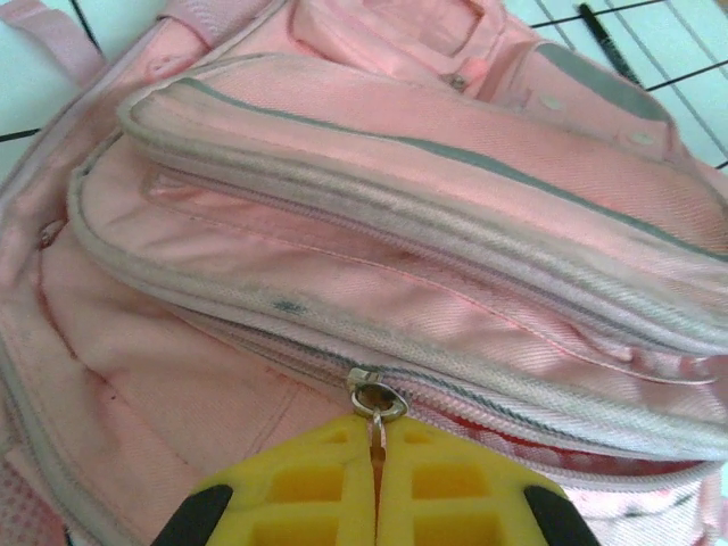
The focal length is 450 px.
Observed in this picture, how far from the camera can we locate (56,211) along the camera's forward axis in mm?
190

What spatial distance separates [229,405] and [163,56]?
7.52 inches

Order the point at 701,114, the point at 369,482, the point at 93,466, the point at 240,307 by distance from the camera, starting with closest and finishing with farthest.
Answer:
1. the point at 369,482
2. the point at 240,307
3. the point at 93,466
4. the point at 701,114

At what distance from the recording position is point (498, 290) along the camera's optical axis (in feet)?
0.412

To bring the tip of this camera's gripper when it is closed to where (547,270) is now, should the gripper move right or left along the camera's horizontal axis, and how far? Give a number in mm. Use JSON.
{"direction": "right", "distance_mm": 48}

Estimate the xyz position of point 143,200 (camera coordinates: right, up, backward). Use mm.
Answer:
(-74, 25, -152)

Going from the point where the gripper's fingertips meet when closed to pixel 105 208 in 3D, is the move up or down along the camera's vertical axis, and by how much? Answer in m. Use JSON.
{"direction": "up", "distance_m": 0.057}

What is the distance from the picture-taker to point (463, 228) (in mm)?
120

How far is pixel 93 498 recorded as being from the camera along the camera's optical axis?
0.140 m

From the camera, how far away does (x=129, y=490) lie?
0.454 ft

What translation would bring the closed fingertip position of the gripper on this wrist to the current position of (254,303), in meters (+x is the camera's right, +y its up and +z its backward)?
(-0.030, 0.027, -0.024)

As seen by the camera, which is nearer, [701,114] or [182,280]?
[182,280]

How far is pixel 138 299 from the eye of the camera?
149 mm

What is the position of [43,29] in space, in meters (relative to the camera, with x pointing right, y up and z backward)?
(-0.196, 0.152, -0.274)

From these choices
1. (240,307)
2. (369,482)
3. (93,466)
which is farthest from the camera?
(93,466)

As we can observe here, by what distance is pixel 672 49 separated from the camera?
48.8 centimetres

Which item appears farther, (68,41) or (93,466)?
(68,41)

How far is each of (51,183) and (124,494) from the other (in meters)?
0.133

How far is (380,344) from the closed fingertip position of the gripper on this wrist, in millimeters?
23

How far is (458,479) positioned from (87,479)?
0.421 feet

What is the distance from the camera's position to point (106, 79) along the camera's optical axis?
0.715 feet

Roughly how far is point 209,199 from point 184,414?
0.069 metres

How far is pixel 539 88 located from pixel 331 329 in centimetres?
24.6

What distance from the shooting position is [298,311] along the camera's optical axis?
0.378 feet

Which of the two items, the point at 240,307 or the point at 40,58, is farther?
the point at 40,58

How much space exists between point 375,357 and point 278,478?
0.045 meters

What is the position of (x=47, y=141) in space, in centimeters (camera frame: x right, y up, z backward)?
(-14.0, 5.9, -19.8)
